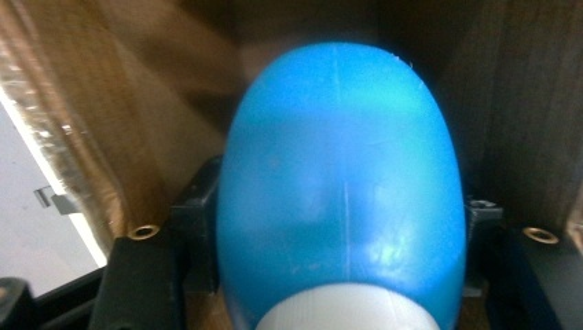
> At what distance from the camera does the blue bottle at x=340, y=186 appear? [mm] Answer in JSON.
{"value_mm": 62}
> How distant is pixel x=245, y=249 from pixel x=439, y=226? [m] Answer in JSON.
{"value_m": 0.043}
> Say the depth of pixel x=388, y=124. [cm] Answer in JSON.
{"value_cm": 6.6}
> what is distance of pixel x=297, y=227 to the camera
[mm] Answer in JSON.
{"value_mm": 62}
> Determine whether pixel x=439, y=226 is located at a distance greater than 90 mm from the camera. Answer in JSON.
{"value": false}
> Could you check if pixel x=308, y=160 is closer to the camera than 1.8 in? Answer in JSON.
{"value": false}
